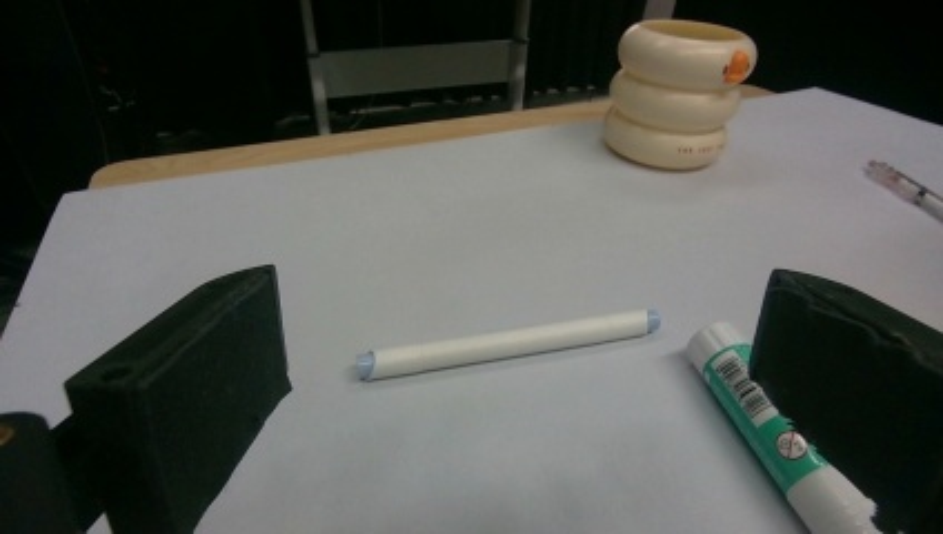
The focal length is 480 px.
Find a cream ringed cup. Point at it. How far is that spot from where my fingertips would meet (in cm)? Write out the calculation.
Where the fingertips would meet: pixel (512, 299), depth ≈ 11.4 cm
Cream ringed cup: pixel (679, 94), depth ≈ 36.3 cm
Forward = object depth − fingertip depth = 36.3 − 11.4 = 24.9 cm
Right of the fingertips ≈ 14.8 cm
Down from the fingertips ≈ -13.8 cm
Total distance = √(forward² + right² + down²) = √(24.9² + 14.8² + (-13.8)²) = 32.1 cm
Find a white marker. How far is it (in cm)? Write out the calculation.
Position in the image: (505, 343)
Opposite edges: (356, 369), (659, 322)
Span in the image = √((659 − 356)² + (369 − 322)²) = 307 px
Actual span ≈ 14.9 cm
Depth = focal length × actual span ÷ span in the image = 480 × 14.9 ÷ 307 = 23.3 cm
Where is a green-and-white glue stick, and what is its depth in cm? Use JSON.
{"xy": [766, 423], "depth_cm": 18.2}
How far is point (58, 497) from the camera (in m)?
0.050
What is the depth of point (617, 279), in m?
0.281
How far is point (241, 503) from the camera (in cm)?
16.9
